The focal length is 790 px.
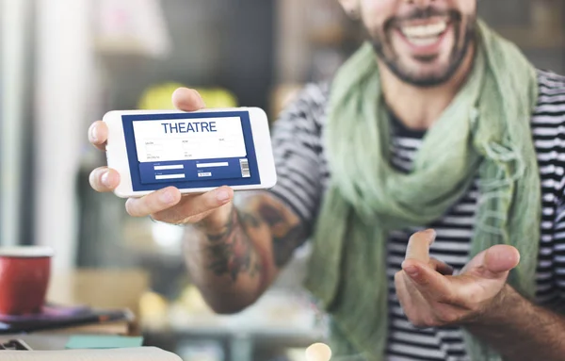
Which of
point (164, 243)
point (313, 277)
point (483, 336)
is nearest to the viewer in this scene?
point (483, 336)

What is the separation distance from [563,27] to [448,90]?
193 centimetres

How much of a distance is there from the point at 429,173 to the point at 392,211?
0.07m

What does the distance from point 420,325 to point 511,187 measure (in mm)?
241

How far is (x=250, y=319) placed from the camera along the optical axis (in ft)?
6.86

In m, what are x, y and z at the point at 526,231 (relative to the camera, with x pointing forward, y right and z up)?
(0.98, 0.31, -0.06)

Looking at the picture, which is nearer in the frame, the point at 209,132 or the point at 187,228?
the point at 209,132

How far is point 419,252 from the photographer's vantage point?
31.0 inches

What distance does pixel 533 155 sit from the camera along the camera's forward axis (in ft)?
3.27

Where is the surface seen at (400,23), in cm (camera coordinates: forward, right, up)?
(104, 16, 21)

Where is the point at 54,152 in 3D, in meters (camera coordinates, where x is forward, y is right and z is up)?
(2.74, -0.80, 0.10)

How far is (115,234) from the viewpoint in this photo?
263 centimetres

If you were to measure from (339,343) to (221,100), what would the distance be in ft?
6.05

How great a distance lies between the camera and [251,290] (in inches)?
42.8

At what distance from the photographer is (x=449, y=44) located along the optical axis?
40.6 inches

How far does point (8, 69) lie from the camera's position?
2.60 meters

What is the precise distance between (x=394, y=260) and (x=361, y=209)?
0.08 m

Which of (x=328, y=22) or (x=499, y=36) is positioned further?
(x=328, y=22)

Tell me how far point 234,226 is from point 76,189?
170 cm

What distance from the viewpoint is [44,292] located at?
36.8 inches

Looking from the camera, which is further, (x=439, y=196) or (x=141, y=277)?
(x=141, y=277)

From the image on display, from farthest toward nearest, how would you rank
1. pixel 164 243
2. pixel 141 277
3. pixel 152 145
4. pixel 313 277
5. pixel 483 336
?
pixel 164 243
pixel 141 277
pixel 313 277
pixel 483 336
pixel 152 145

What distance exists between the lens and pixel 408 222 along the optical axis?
1.07m
